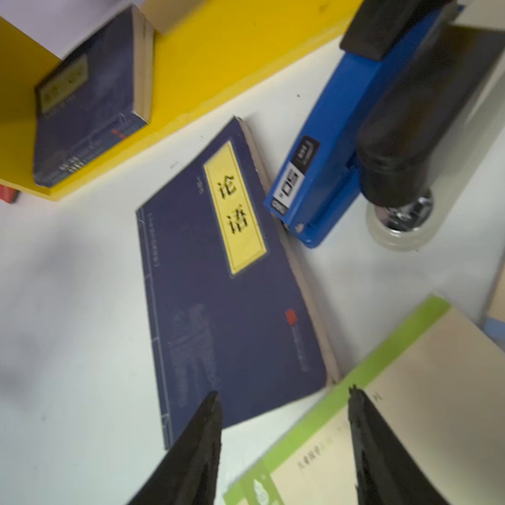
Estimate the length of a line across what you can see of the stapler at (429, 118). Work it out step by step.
Physical span ≈ 7.9 cm
Edges: (336, 68), (486, 149)
Span in pixels = √((486 − 336)² + (149 − 68)²) = 170 px
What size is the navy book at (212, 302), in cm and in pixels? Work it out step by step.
Physical span ≈ 17.6 cm
Edges: (168, 183), (255, 416)
Span in pixels = √((255 − 168)² + (416 − 183)²) = 249 px
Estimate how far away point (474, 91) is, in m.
0.094
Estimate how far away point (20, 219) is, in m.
0.401
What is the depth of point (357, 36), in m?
0.122
